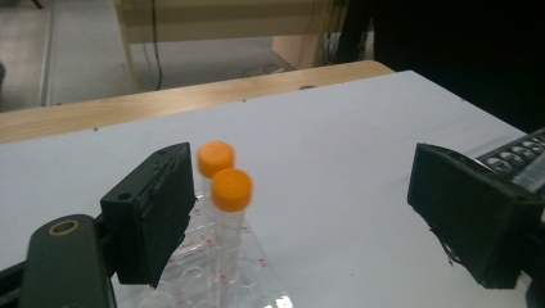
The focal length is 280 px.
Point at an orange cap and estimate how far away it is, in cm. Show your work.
Pixel: (232, 181)
Endpoints: (231, 168), (231, 212)
Apparent span = 212 − 168 = 44 px
Physical span ≈ 2.2 cm
Depth = focal length × physical span ÷ apparent span = 280 × 2.2 ÷ 44 = 14.0 cm
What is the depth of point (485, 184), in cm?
7.1
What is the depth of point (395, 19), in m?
1.306
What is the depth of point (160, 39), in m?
1.369
